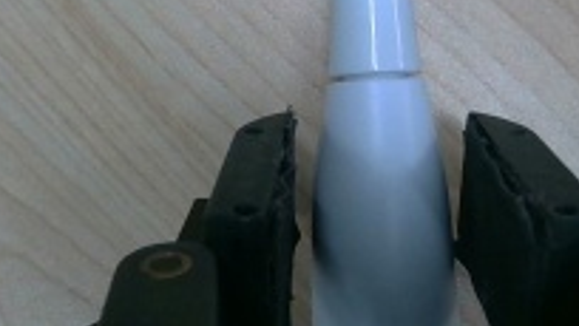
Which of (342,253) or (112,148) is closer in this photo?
(342,253)

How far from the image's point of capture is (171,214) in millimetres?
119

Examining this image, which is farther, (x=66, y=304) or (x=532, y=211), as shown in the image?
(x=66, y=304)

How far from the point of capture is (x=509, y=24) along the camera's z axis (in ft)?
0.369

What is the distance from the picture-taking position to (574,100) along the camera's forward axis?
0.113 meters

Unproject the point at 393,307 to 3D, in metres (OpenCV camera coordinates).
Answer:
(0.014, 0.020, 0.085)

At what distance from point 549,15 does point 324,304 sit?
0.225 ft

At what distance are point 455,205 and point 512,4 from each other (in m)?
0.042

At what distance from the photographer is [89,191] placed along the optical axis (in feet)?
0.393

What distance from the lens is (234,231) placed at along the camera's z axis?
71 millimetres

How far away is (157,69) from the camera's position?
0.117 meters

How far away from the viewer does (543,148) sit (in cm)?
8.1

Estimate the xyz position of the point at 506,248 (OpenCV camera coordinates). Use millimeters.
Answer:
(28, 11, 77)

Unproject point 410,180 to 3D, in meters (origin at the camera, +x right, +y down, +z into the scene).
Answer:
(0.017, 0.002, 0.086)

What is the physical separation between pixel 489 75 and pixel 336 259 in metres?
0.050

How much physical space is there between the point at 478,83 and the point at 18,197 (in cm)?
9.0

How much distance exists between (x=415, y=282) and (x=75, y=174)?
0.069 meters

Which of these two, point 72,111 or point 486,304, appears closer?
point 486,304

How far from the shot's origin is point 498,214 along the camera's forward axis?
7.9 centimetres

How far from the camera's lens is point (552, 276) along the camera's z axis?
7.0 centimetres

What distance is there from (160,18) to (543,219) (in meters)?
0.079
